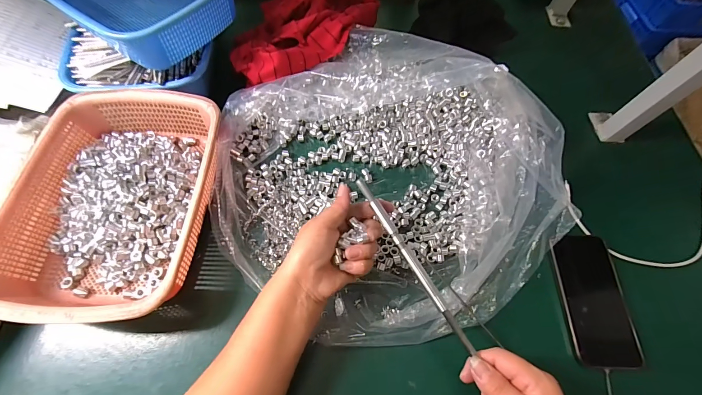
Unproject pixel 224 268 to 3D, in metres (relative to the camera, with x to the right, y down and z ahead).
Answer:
(-0.166, 0.094, 0.404)

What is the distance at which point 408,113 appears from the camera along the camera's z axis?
19.61 inches

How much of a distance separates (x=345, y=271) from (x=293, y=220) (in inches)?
4.66

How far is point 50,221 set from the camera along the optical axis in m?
0.39

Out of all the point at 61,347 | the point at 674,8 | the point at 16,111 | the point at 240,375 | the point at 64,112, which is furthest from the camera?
the point at 674,8

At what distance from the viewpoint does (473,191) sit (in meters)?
0.44

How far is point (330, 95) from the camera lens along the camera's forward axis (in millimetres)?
499

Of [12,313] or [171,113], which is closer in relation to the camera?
[12,313]

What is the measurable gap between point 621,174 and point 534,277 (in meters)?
0.35

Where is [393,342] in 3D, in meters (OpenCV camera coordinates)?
(0.049, 0.169, 0.360)

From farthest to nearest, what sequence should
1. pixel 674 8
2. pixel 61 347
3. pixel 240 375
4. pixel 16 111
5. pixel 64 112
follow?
pixel 674 8 → pixel 16 111 → pixel 64 112 → pixel 61 347 → pixel 240 375

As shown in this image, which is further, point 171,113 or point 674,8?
point 674,8

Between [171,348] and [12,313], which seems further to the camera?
[171,348]

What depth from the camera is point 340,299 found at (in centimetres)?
38.1

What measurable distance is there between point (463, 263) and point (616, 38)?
59.3 centimetres

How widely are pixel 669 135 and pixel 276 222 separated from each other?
642 millimetres

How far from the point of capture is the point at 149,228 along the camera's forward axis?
0.38 meters

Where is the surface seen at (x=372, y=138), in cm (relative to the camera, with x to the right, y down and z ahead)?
(3.4, -9.4, 48.7)

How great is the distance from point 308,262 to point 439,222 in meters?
0.21

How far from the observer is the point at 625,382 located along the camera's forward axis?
47.1 centimetres

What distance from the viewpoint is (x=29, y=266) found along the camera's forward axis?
363 millimetres

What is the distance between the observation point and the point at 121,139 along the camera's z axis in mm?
450

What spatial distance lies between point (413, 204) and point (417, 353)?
7.52 inches
